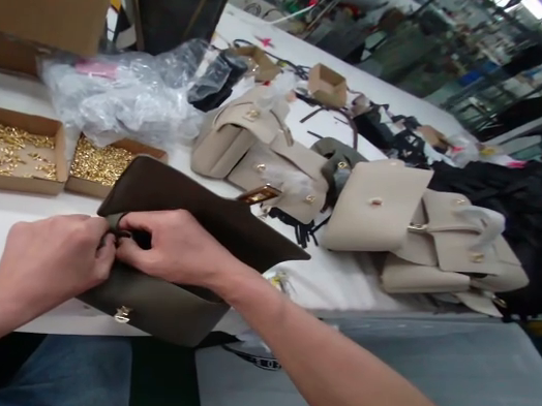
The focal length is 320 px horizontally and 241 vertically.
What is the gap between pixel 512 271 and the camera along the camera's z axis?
909mm

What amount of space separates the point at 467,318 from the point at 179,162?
3.184ft

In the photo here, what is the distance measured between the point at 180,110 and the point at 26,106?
9.71 inches

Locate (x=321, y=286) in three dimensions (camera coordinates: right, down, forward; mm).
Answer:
(98, 220, 699)

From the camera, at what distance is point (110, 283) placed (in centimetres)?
29.7

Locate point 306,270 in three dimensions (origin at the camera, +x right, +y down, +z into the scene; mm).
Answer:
(70, 179, 698)

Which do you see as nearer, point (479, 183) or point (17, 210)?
point (17, 210)

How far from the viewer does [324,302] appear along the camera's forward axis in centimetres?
66.0

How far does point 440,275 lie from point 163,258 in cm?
66.9

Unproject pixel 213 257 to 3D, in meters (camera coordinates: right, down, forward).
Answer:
(-0.049, 0.066, 0.303)

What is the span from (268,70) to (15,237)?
109.4cm

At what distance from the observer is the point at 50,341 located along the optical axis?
16.24 inches

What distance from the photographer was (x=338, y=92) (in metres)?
1.500

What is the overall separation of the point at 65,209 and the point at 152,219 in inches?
7.98

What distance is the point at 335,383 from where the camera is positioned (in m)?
0.285

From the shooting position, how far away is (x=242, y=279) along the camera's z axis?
0.991 feet

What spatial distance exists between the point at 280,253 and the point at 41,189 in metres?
0.331

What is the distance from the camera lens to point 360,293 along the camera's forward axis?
2.568 feet

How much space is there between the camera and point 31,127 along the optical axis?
0.442 metres
